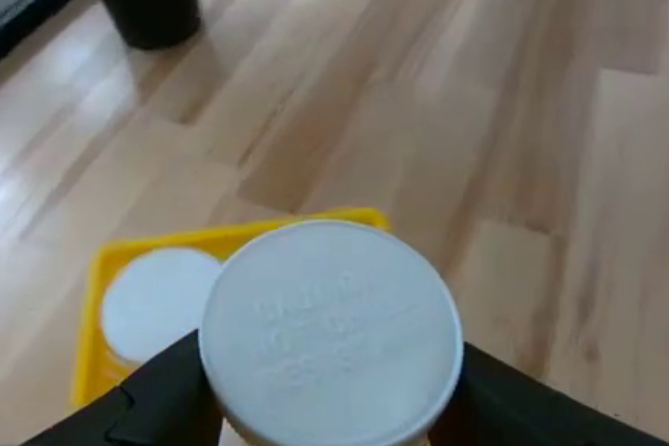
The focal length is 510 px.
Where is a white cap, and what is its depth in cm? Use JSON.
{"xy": [331, 332], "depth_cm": 8.3}
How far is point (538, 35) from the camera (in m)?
0.330
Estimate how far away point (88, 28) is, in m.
0.385
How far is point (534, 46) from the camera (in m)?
0.324
